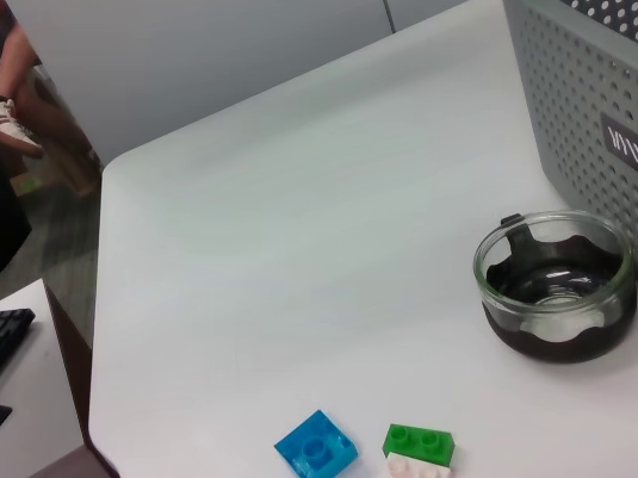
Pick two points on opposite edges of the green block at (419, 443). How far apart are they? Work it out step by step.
True size ≈ 3.2 cm
Endpoints: (387, 438), (452, 450)
Size in the image = √((452 - 387)² + (450 - 438)²) = 66 px
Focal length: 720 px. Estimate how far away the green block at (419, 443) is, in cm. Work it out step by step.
Depth = focal length × true size / size in the image = 720 × 3.2 / 66 = 34.9 cm
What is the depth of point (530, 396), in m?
0.36
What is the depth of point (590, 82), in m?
0.34
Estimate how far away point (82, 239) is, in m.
2.18
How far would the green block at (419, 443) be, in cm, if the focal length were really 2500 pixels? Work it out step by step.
Depth = focal length × true size / size in the image = 2500 × 3.2 / 66 = 121.2 cm
